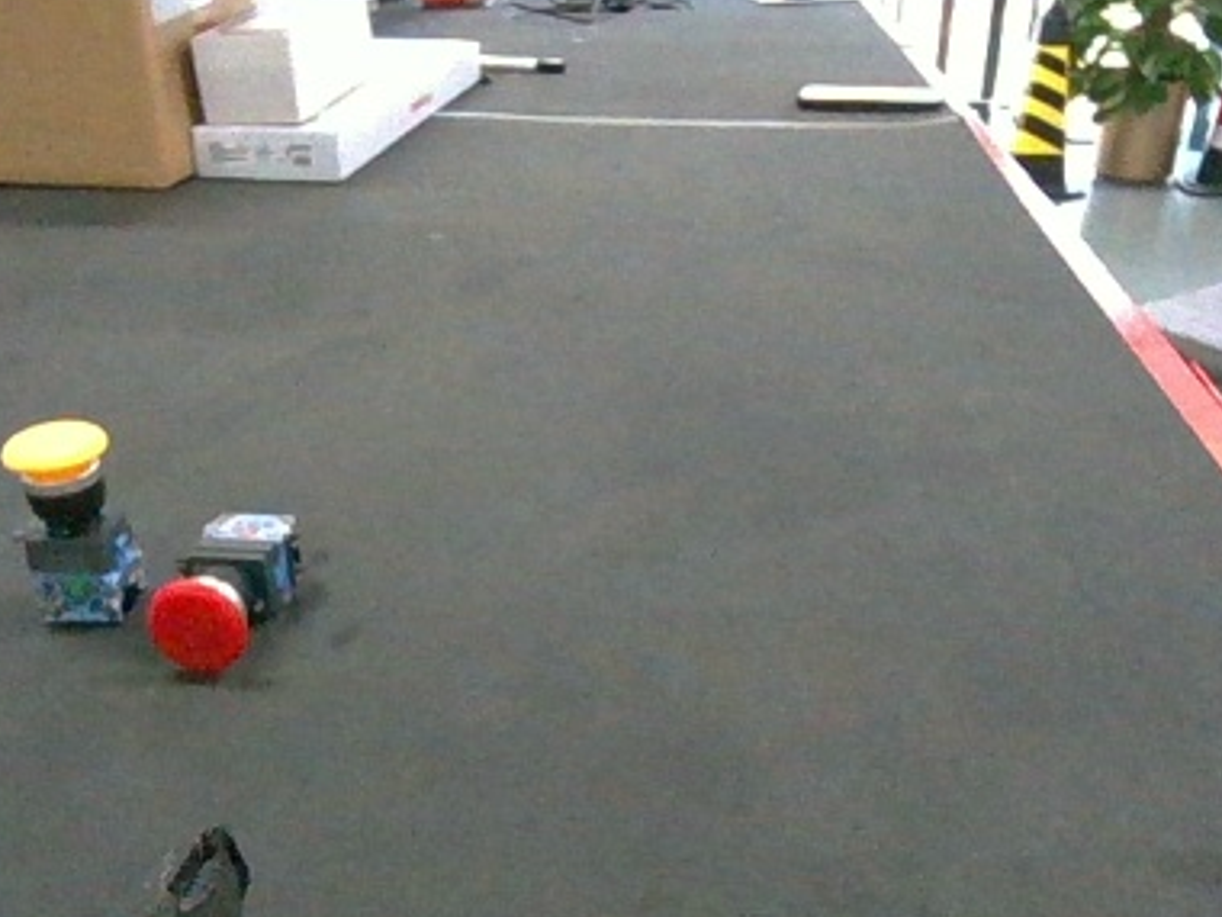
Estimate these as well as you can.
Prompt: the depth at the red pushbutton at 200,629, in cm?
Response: About 48.9 cm.

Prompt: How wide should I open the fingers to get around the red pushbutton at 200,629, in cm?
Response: It measures about 3.8 cm.

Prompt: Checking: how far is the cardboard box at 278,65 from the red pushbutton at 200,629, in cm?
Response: roughly 82.4 cm

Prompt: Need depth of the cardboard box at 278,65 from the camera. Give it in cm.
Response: Roughly 114.1 cm.

